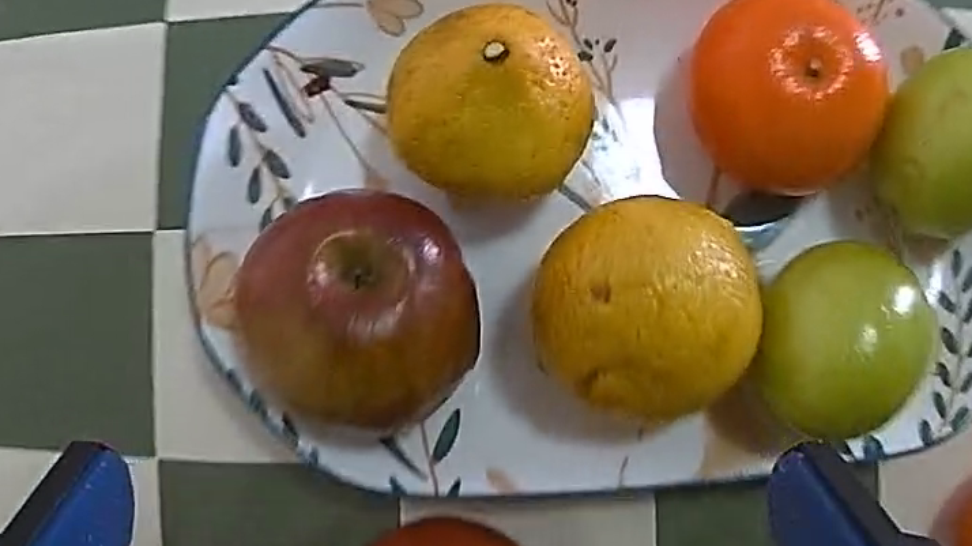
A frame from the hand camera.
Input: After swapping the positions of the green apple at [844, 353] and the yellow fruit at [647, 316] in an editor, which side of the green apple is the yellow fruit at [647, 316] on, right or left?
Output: right
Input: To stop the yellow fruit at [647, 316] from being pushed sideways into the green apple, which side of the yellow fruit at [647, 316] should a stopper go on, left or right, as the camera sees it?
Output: right
